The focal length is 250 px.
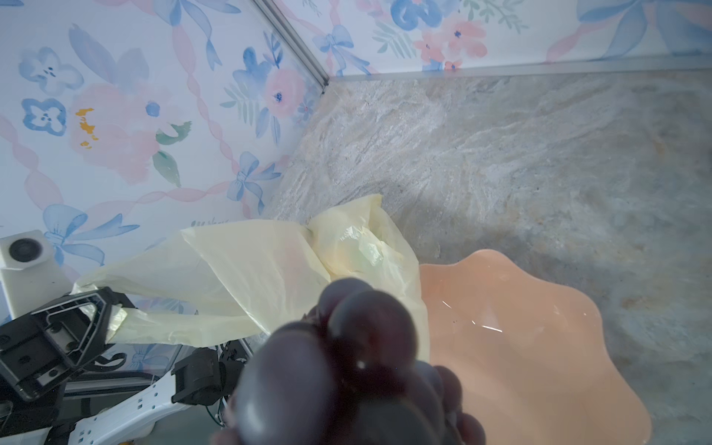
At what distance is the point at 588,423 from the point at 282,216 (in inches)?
24.90

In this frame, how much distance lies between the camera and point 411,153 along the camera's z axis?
0.51 metres

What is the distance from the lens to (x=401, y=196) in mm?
495

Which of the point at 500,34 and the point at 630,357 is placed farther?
the point at 500,34

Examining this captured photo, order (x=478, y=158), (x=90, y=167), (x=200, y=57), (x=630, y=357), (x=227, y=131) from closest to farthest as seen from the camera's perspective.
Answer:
(x=630, y=357) < (x=478, y=158) < (x=90, y=167) < (x=200, y=57) < (x=227, y=131)

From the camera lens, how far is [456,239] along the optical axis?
408 millimetres

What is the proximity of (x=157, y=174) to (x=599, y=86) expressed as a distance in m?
0.85

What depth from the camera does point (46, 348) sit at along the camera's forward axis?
0.778 feet

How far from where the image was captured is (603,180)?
0.33 metres

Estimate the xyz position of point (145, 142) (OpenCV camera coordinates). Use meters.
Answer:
(-0.434, -0.172, 0.568)

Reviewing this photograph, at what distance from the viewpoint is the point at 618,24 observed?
344mm

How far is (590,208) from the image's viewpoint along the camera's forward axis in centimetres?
32.4

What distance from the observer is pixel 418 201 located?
1.543 feet

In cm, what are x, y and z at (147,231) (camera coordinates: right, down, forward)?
(-47.3, 1.9, 62.5)

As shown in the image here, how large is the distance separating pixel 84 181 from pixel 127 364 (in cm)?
49.7

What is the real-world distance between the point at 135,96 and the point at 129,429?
0.62 m

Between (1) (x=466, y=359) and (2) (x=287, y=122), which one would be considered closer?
(1) (x=466, y=359)

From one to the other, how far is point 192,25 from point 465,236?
71.6 centimetres

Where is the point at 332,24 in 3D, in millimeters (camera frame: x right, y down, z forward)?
(-11, -453, 608)

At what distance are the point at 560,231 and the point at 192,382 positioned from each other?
2.075 ft

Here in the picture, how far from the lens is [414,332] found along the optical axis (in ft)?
0.24

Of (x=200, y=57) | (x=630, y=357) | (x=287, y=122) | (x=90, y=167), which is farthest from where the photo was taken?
(x=287, y=122)

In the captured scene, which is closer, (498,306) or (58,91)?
(498,306)
